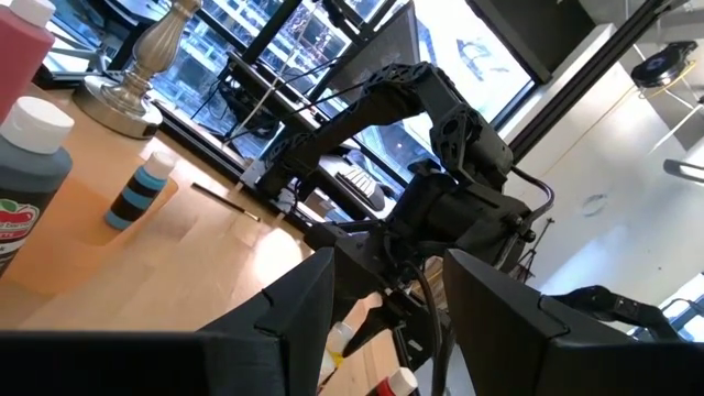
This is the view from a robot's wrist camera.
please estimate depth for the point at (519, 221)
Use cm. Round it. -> 28 cm.
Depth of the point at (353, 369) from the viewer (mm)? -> 522 mm.
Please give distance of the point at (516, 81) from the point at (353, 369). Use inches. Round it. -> 149 in.
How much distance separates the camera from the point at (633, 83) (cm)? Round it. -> 310 cm.
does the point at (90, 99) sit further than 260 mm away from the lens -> Yes.
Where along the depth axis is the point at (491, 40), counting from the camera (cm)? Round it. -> 348 cm.
